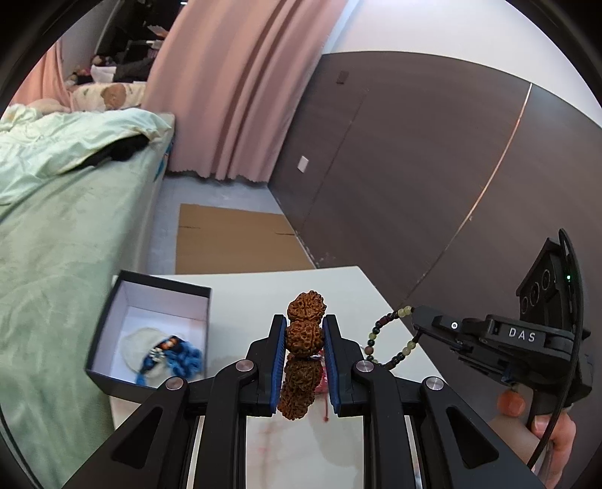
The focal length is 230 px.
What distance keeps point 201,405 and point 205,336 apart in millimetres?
134

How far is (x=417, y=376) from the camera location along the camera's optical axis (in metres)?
0.294

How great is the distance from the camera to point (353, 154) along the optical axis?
96.9 cm

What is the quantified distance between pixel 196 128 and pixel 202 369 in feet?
4.936

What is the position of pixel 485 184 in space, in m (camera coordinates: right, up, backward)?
(0.530, 0.222, -0.489)

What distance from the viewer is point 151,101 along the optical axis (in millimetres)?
955

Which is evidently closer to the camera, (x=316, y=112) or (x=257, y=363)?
(x=257, y=363)

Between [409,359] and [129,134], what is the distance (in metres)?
0.867

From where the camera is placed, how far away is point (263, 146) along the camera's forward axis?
145.2cm

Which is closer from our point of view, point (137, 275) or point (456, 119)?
point (137, 275)

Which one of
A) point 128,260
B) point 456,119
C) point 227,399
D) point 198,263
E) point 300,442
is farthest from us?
point 198,263

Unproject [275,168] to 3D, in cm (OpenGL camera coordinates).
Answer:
(-20.9, 70.6, -165.6)

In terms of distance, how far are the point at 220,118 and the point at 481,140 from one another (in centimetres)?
138.5

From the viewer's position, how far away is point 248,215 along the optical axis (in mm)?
1337

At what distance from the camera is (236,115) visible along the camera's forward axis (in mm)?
1206

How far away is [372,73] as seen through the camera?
829 mm

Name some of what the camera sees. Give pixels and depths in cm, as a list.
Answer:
- white table [349,285]: 41.2 cm
- pale pouch [140,345]: 18.1 cm

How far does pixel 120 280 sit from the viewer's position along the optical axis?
0.586 feet
